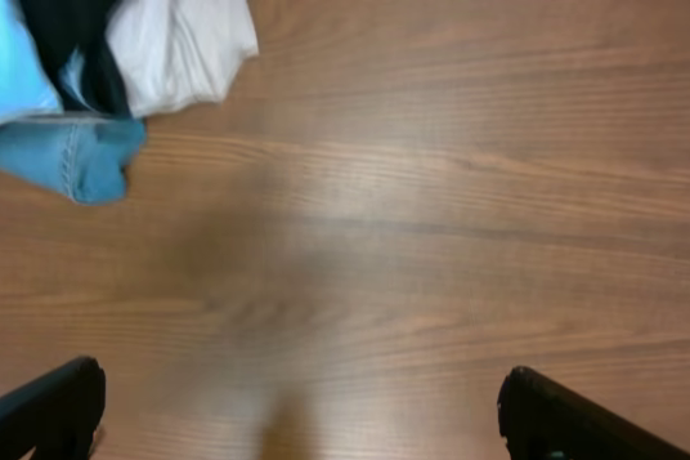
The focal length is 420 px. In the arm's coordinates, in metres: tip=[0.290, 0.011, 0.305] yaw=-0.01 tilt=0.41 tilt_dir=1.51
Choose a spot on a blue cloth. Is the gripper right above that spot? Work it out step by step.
Blue cloth: at (70, 159)
Going straight down, the gripper lands at: (297, 252)
Gap right in the picture ~ -0.199 m
Gap up in the picture ~ 0.083 m
Picture right, in the arm's axes = (cos(yaw), sin(yaw)) = (cos(-0.01), sin(-0.01)) = (1.000, -0.010)
Picture up, in the arm's axes = (-sin(yaw), cos(yaw)) = (0.010, 1.000)
Move = gap right * picture right + gap up * picture up = -0.199 * (1.000, -0.010) + 0.083 * (0.010, 1.000) = (-0.198, 0.085) m
Target = tip + move = (0.290, 0.011) + (-0.198, 0.085) = (0.092, 0.096) m
Distance to move = sqrt((-0.198)**2 + 0.085**2) = 0.215 m
Lined up (within 0.02 m)? 0.215 >= 0.02, so no
